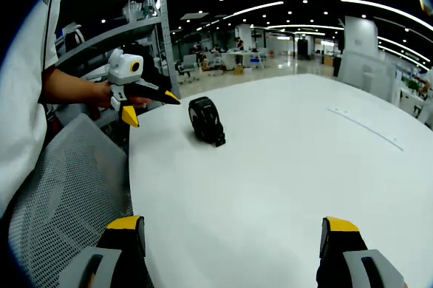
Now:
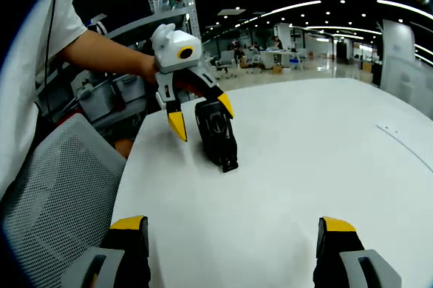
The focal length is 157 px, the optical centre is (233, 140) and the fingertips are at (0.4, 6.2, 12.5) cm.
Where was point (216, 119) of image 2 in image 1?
[209, 109]
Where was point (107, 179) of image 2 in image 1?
[114, 172]
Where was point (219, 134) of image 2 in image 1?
[212, 119]
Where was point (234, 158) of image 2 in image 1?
[221, 138]
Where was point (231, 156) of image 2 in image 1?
[220, 137]
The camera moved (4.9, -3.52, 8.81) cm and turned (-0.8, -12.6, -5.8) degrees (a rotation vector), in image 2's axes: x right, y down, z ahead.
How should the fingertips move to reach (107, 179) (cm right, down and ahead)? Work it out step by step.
Match in image 1: (114, 172)
Lens distortion: too large to triangulate
Depth ≈ 22.5 cm
Right of the camera ≈ -24.4 cm
Down from the camera ≈ 7.6 cm
Offset = (right, down, depth) − fingertips = (-24.4, 7.6, 22.5) − (0.4, 6.2, 12.5) = (-24.8, 1.4, 10.0) cm
Is that point where the fingertips would close? no
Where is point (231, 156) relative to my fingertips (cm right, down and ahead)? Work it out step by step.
Match in image 1: (220, 137)
Lens distortion: small
Corrected for the turn = (220, 137) rotated by (0.8, 12.6, 5.8) degrees = (255, 135)
Shift in x = 255 − 231 = 24 px
Pixels from centre = 255 − 233 = 22 px
Depth = (focal length × move right − pixels from centre × move ahead) ÷ shift = (157 × 4.9 − 22 × 8.81) ÷ 24 = (769.3 − 193.82) ÷ 24 = 575.48 ÷ 24 = 24.0 cm
Right of the camera = (x − centre x) × depth ÷ focal length = (231 − 233) × 24.0 ÷ 157 = -0.3 cm
Down from the camera = (y − centre y) × depth ÷ focal length = (156 − 140) × 24.0 ÷ 157 = 2.4 cm
Offset = (right, down, depth) − fingertips = (-0.3, 2.4, 24.0) − (0.4, 6.2, 12.5) = (-0.7, -3.8, 11.5) cm
Is that point where the fingertips would close? no
